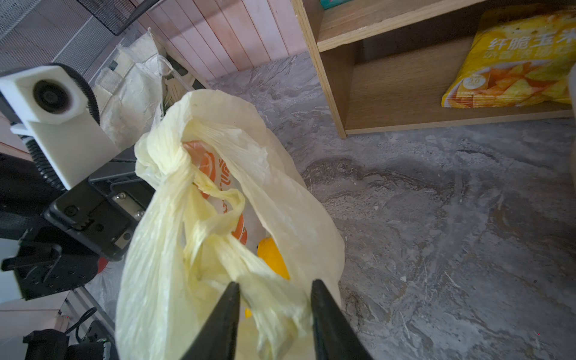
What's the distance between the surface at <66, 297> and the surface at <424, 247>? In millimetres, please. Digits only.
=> 916
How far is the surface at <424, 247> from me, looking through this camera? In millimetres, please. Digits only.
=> 241
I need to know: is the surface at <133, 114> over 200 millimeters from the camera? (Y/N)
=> Y
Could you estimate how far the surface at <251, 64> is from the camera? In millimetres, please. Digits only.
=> 666
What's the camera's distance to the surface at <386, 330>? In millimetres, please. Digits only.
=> 226
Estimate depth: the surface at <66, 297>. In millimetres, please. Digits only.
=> 599
